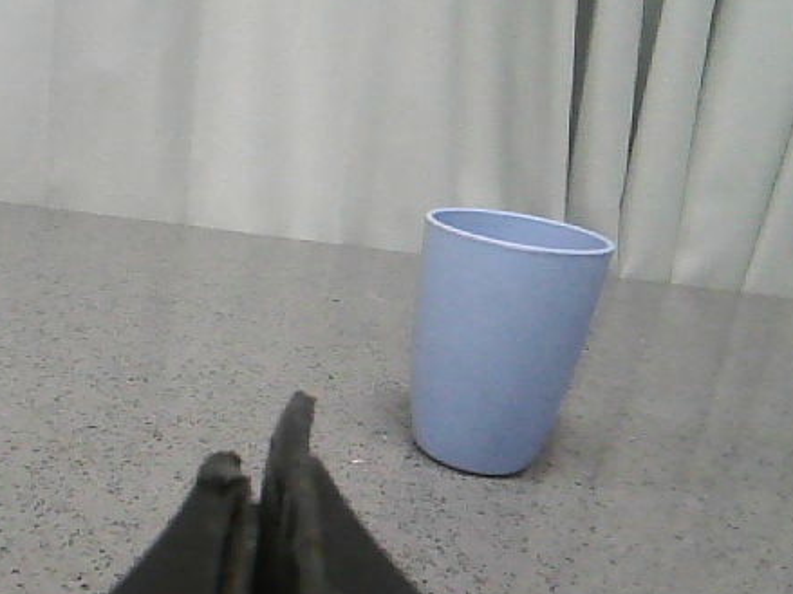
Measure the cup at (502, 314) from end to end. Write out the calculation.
Physical size ≈ 12.1 cm
Opposite edges: (468, 469), (524, 215)
Size in the image = √((524 - 468)² + (469 - 215)²) = 260 px
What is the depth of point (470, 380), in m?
0.37
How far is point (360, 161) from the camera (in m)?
0.78
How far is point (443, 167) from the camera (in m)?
0.78
